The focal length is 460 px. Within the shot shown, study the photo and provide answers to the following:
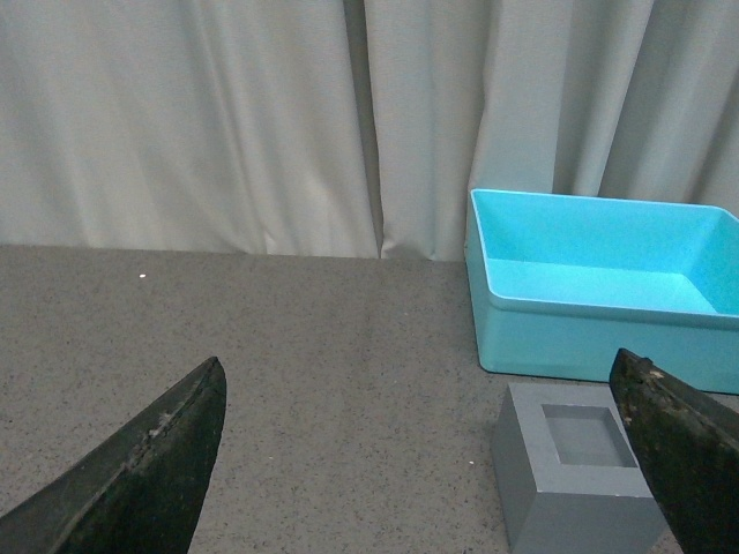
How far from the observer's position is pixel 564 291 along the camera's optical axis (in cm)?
59.7

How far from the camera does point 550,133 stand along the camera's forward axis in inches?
21.66

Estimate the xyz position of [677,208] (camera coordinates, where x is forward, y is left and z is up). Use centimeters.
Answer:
(59.3, -40.0, 9.9)

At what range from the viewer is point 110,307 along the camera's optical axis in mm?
553

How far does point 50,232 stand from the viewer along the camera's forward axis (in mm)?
659

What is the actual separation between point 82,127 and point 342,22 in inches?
13.84

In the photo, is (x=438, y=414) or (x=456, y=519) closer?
(x=456, y=519)

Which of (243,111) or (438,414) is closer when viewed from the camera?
(438,414)

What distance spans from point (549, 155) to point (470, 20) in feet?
0.602

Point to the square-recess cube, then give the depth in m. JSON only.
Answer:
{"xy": [577, 472], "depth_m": 0.292}

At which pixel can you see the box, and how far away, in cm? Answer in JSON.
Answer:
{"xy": [602, 329], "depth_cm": 41.7}

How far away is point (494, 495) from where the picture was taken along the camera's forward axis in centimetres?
36.3

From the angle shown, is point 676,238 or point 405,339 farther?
point 676,238

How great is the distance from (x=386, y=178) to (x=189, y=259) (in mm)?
301

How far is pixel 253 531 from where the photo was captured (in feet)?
1.103

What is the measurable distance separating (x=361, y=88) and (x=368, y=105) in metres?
0.021

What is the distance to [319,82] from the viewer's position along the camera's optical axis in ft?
1.731

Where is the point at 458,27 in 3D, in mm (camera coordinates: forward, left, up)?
(506, -100, 284)

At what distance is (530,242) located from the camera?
63.2 cm
